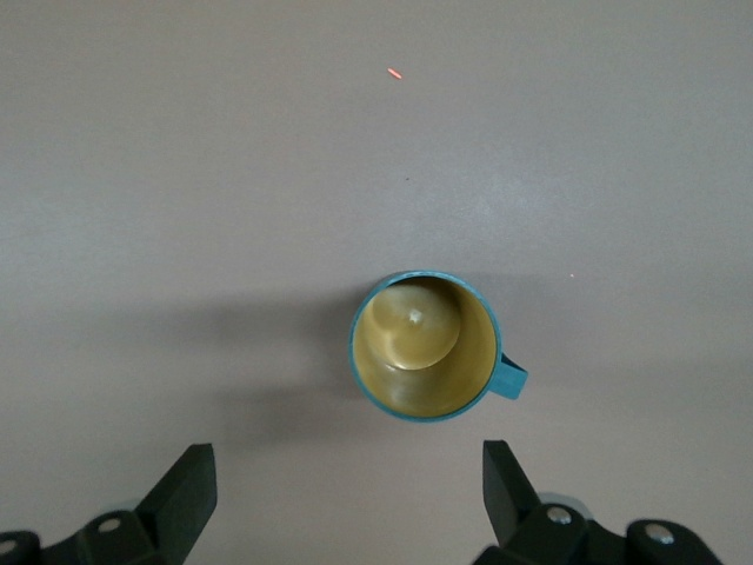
1. Going by the picture, should the handle be shifted left or right to make it less off-centre?
Left.
2. Turning the photo upside down by flipping it top to bottom, on which side would the handle appear, right or left?
Right.
